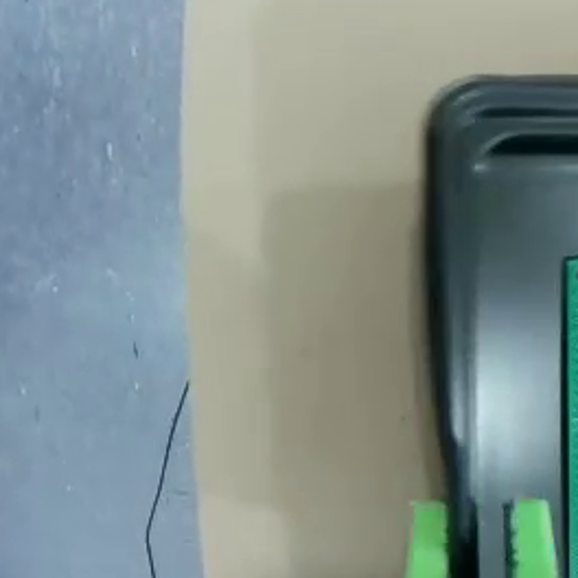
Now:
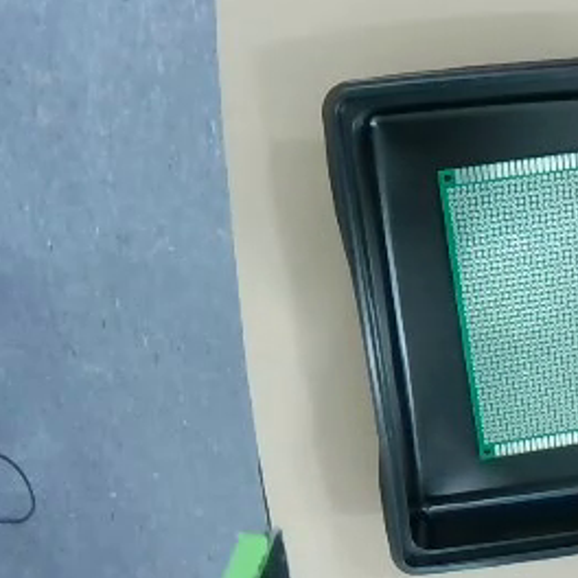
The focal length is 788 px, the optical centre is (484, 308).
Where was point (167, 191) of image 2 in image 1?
[56, 222]
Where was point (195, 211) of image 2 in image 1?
[86, 246]
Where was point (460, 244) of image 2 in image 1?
out of view
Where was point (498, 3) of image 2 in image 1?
out of view
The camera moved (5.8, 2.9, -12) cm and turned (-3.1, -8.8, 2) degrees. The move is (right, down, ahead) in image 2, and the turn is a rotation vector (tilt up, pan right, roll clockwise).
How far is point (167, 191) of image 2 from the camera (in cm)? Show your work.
Match in image 1: (56, 222)
Lens distortion: too large to triangulate
Depth by eye ≈ 111.4 cm
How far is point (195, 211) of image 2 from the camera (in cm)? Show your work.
Match in image 1: (86, 246)
Lens distortion: too large to triangulate
Depth by eye ≈ 112.8 cm
